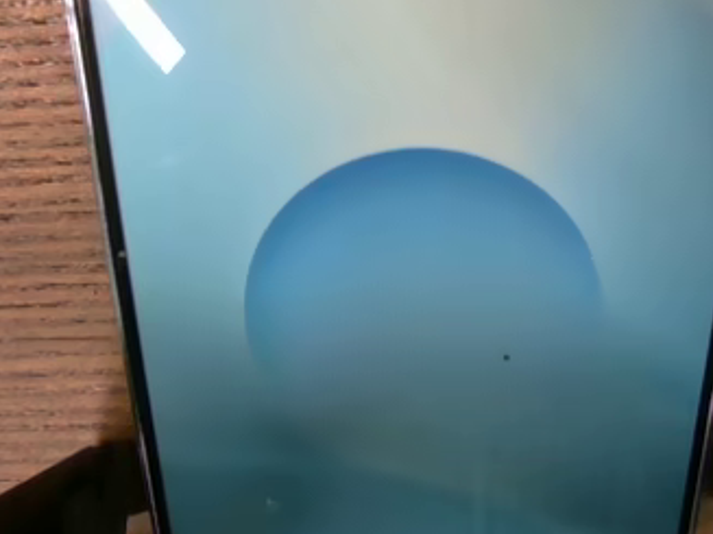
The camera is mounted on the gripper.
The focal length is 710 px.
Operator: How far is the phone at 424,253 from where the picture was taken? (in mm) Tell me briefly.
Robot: From the viewpoint of this photo, the phone at 424,253 is 82 mm away.
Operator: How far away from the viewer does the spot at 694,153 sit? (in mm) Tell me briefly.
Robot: From the lens, the spot at 694,153 is about 76 mm away.
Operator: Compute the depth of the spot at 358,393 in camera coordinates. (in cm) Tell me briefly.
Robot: From where the picture was taken, the spot at 358,393 is about 9.0 cm away.
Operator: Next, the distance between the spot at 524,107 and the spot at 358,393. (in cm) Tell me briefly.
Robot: The spot at 358,393 lies at a distance from the spot at 524,107 of about 4.1 cm.
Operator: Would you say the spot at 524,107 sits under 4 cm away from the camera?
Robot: no
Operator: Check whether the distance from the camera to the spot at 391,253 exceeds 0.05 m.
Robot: yes
